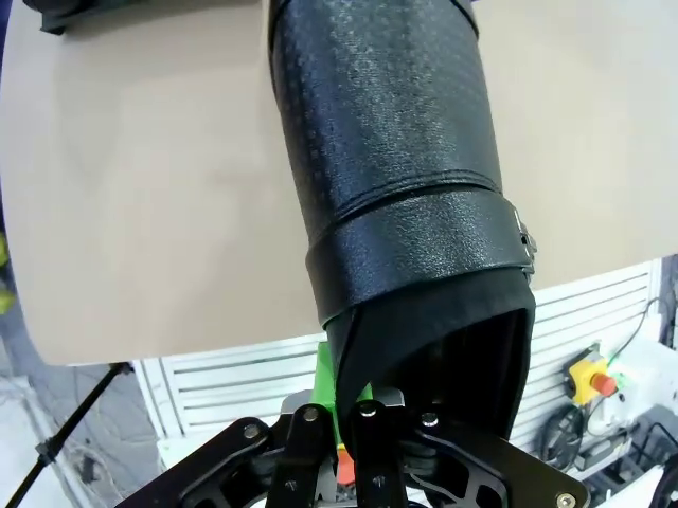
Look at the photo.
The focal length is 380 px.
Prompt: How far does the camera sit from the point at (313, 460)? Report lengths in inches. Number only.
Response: 3.4

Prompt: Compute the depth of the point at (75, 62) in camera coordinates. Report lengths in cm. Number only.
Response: 29.5

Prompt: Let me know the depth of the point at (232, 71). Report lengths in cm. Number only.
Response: 33.3

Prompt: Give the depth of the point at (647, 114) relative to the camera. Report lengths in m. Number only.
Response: 0.440

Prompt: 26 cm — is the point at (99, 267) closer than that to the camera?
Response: No.

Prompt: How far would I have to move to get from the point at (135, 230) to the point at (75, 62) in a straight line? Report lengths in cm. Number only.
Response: 19.8

